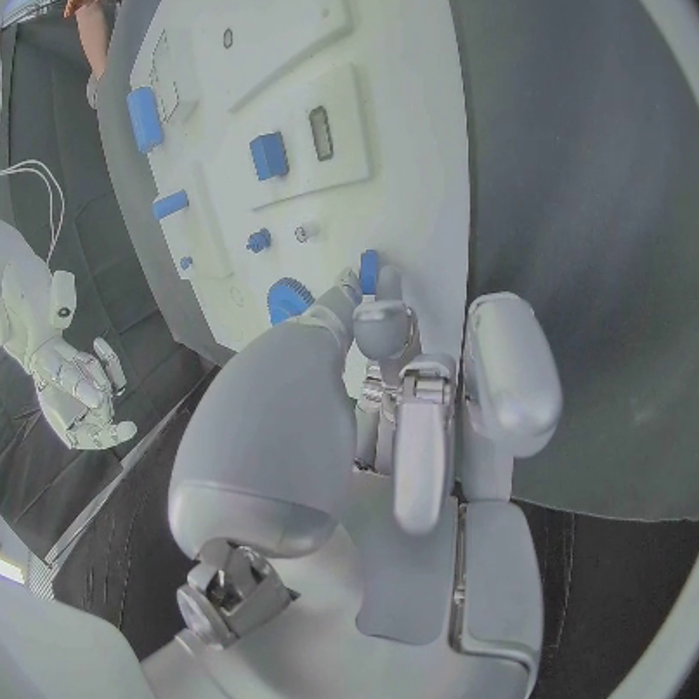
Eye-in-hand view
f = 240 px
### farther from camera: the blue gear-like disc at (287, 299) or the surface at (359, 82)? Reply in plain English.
That would be the blue gear-like disc at (287, 299).

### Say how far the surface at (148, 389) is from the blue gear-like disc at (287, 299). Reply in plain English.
Looks like 125.8 centimetres.

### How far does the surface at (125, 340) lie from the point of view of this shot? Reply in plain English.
78.8 centimetres from the camera.

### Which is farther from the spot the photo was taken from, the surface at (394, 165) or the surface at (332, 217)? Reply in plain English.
That's the surface at (332, 217).

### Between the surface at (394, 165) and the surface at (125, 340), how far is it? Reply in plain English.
My estimate is 125.7 centimetres.

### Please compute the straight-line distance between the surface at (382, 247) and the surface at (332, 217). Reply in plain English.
3.7 centimetres or so.

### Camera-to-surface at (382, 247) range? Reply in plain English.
Depth: 14.1 centimetres.

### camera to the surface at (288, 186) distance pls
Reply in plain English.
Somewhere near 14.0 centimetres.

